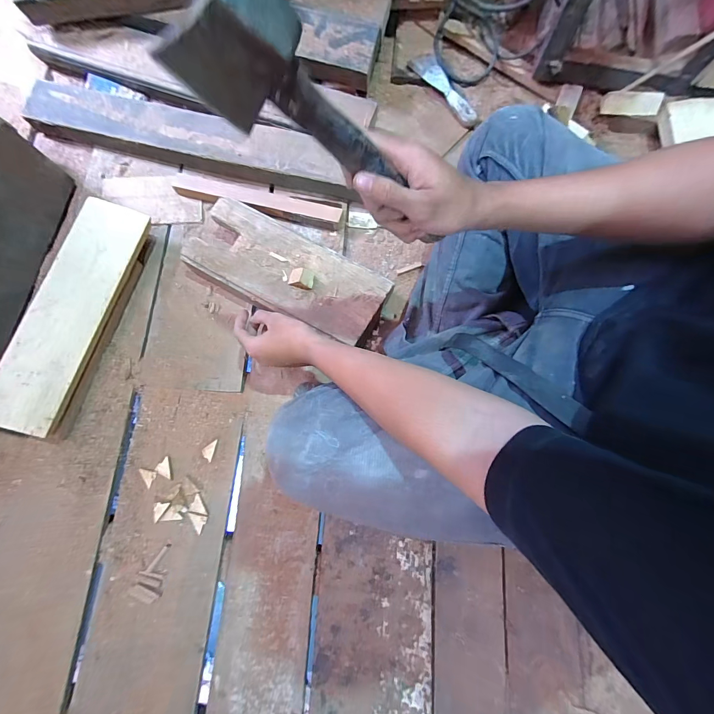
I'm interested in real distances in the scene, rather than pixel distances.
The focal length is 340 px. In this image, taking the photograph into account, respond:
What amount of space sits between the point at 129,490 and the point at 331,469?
42.5 cm

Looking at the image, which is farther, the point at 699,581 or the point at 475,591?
the point at 475,591

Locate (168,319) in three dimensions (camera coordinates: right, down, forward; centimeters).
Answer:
(-34.7, -6.8, 62.1)

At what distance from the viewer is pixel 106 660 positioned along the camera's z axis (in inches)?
19.70

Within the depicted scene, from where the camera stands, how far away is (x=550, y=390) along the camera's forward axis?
333 millimetres

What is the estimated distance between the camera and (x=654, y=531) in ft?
0.565

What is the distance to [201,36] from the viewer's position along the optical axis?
0.201m

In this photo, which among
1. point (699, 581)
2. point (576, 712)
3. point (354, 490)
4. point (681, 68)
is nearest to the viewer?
point (699, 581)

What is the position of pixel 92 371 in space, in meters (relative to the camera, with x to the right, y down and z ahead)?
(-0.464, 0.026, 0.593)

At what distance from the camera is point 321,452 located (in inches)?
13.12

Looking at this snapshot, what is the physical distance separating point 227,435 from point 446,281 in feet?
1.448

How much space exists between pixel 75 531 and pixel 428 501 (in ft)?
1.892

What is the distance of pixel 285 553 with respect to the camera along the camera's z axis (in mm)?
532

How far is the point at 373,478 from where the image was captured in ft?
1.063

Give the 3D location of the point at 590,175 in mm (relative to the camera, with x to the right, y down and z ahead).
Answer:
(203, -158, 294)

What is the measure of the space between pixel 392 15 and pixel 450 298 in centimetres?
69.4

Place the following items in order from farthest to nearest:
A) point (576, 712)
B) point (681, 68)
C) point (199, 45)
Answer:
point (681, 68) > point (576, 712) > point (199, 45)

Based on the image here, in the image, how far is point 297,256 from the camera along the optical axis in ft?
1.897

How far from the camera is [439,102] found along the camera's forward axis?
2.402 ft

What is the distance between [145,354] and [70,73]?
69.0cm

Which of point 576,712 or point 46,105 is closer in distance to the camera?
point 576,712

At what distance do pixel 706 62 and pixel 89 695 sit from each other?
1.503 metres
